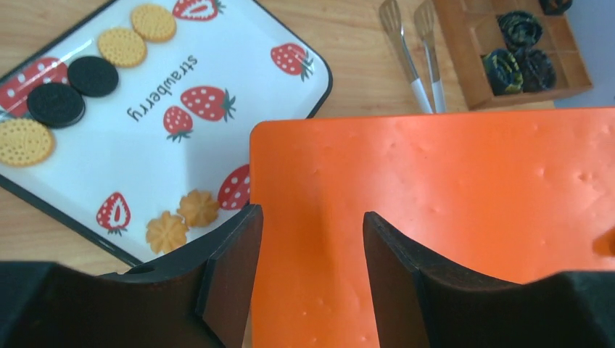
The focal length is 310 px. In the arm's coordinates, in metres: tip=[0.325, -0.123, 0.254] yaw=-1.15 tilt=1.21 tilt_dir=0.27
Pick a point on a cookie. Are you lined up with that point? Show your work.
Cookie: pixel (26, 139)
Spot straight below the gripper: (236, 250)
Gap right in the image: about -0.212 m
Gap up in the image: about 0.092 m
Image right, in the arm's axes = (cos(yaw), sin(yaw)) = (cos(-1.15), sin(-1.15)) = (0.408, -0.913)
Image up, in the arm's axes = (-sin(yaw), cos(yaw)) = (0.913, 0.408)
Move = gap right * image right + gap up * image up = -0.212 * (0.408, -0.913) + 0.092 * (0.913, 0.408) = (-0.002, 0.231) m
Target = tip + move = (0.325, -0.123) + (-0.002, 0.231) = (0.323, 0.108) m
Length of the move = sqrt((-0.002)^2 + 0.231^2) = 0.231 m
Lined up (within 0.02 m)? 0.231 >= 0.02, so no
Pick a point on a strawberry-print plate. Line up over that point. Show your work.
Strawberry-print plate: pixel (148, 159)
Spot straight below the gripper: (236, 250)
Gap right in the image: about -0.107 m
Gap up in the image: about 0.092 m
Image right, in the arm's axes = (cos(yaw), sin(yaw)) = (cos(-1.15), sin(-1.15)) = (0.408, -0.913)
Image up, in the arm's axes = (-sin(yaw), cos(yaw)) = (0.913, 0.408)
Move = gap right * image right + gap up * image up = -0.107 * (0.408, -0.913) + 0.092 * (0.913, 0.408) = (0.040, 0.135) m
Target = tip + move = (0.325, -0.123) + (0.040, 0.135) = (0.365, 0.012) m
Length of the move = sqrt(0.040^2 + 0.135^2) = 0.141 m
Lined up before the move (within 0.02 m)? 0.141 >= 0.02, so no
